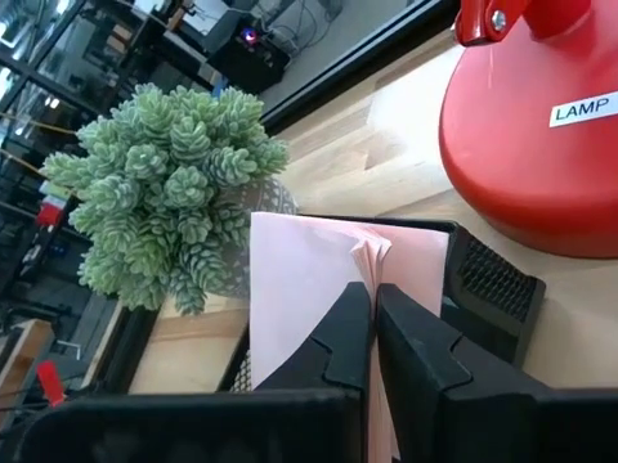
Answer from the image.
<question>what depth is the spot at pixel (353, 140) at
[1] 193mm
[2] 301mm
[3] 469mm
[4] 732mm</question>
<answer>2</answer>
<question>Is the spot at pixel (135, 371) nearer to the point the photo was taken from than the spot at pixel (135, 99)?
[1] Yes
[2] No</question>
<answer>2</answer>
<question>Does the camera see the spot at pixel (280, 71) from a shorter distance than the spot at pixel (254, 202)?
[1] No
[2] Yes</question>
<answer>1</answer>
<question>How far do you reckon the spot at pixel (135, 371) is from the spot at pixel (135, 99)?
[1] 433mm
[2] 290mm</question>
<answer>2</answer>
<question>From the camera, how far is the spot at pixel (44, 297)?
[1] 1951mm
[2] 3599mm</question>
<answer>2</answer>
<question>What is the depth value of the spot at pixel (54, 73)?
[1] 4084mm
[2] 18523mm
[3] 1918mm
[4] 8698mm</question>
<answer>1</answer>
